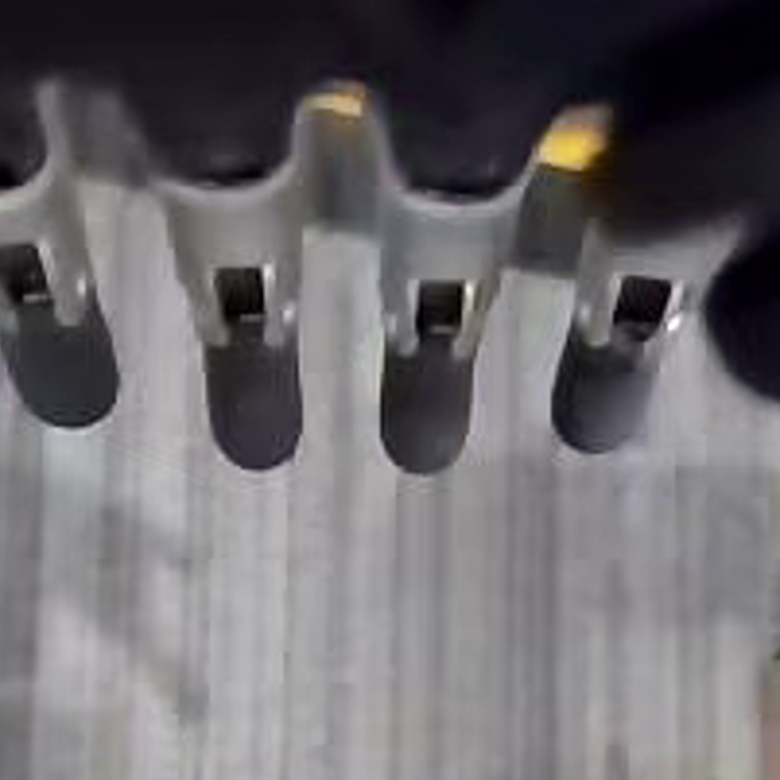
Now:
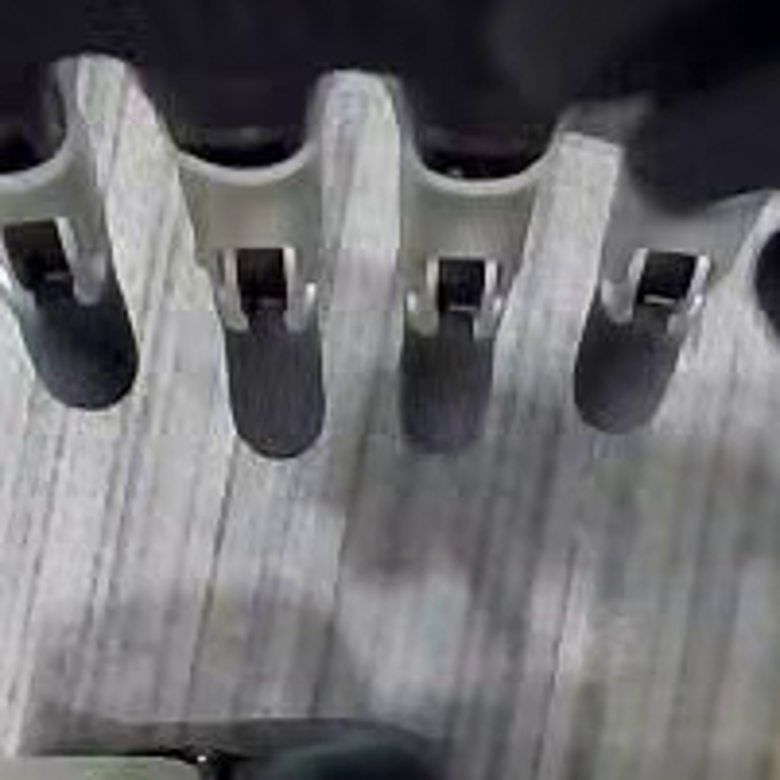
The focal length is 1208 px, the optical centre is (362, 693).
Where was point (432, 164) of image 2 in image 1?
on the gripper
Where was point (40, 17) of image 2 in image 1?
on the gripper
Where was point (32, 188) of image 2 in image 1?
on the gripper
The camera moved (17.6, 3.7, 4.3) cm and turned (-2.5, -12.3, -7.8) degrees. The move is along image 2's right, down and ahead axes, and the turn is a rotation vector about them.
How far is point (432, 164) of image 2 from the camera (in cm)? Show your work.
In image 1: it moves with the camera, so can't triangulate
Estimated depth ~ 14.1 cm
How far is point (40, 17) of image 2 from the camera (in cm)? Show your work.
In image 1: it moves with the camera, so can't triangulate
Estimated depth ~ 8.1 cm
